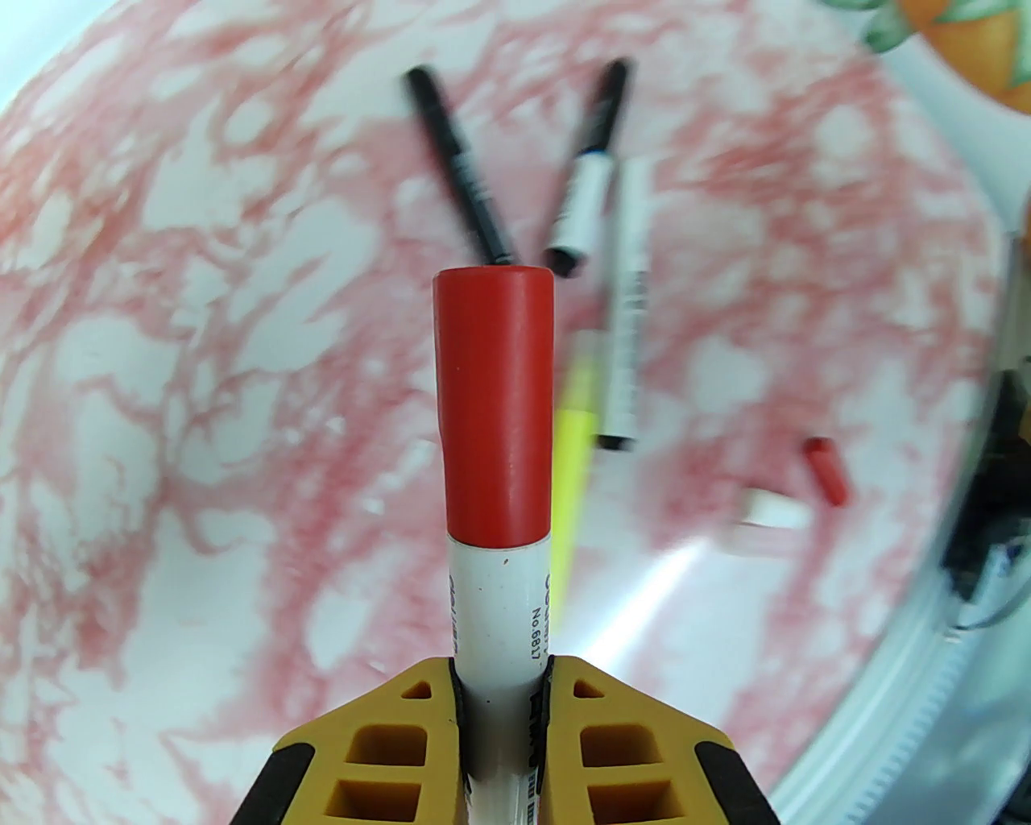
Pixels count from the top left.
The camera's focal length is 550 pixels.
If the only one of the black pen near (574, 230) and the red cap near (492, 313) left unmoved is the one nearest the lens, is the red cap near (492, 313) left unmoved? yes
If a photographer sorted just the red cap near (492, 313) and the black pen near (574, 230) into near and far layers, would the black pen near (574, 230) go in the foreground or the background? the background
